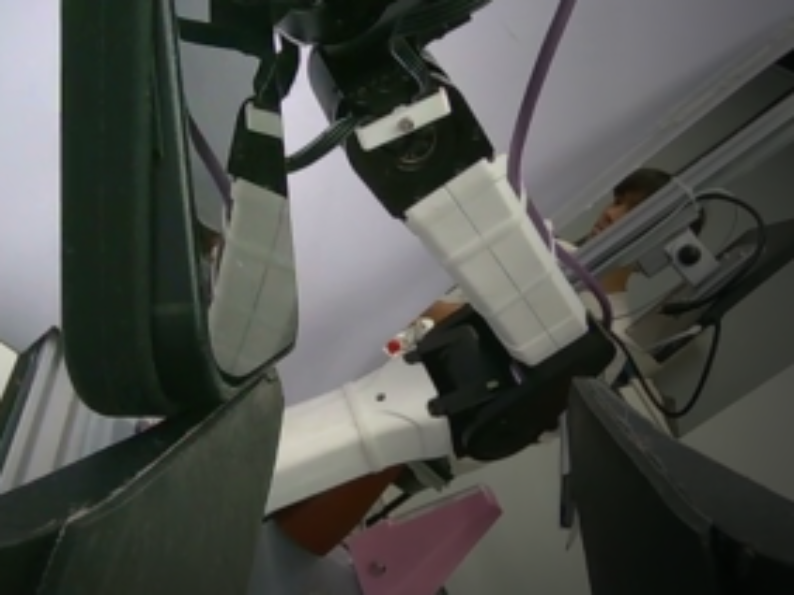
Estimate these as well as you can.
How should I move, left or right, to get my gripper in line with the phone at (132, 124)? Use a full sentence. To grasp the phone at (132, 124), the jaws have to slide left.
